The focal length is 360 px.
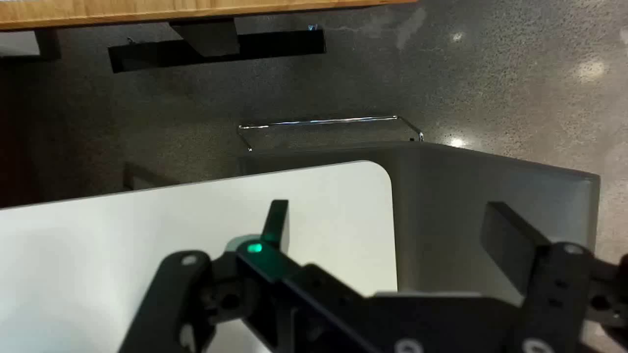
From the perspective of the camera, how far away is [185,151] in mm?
1376

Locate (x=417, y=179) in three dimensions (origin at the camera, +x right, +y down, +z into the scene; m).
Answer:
(0.279, 0.004, 0.991)

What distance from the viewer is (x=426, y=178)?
0.956 m

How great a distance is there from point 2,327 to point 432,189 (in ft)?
2.862

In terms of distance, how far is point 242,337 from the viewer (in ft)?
1.911

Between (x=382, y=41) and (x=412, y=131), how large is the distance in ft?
1.230

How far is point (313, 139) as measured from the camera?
4.769ft

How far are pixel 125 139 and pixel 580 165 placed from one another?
1992 millimetres

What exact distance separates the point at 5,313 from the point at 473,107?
1.602m

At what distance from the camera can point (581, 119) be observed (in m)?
1.656

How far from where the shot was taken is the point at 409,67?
146.0 centimetres

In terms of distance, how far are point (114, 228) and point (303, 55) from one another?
104.5cm

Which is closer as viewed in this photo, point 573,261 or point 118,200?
point 573,261

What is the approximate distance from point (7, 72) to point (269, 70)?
0.874m

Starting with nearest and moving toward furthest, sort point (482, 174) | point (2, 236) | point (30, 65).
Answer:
point (2, 236)
point (482, 174)
point (30, 65)

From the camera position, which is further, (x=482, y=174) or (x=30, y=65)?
(x=30, y=65)

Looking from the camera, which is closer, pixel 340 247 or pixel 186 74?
pixel 340 247

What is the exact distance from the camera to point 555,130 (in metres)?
1.645

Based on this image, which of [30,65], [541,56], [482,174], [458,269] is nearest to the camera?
[482,174]

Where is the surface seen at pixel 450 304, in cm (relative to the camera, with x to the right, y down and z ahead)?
(3.4, 3.3, 9.3)

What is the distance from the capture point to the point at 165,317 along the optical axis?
0.085 metres

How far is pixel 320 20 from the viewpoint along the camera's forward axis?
4.448 ft

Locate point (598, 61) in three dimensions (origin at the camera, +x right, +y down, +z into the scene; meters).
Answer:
(1.259, -0.522, 1.608)
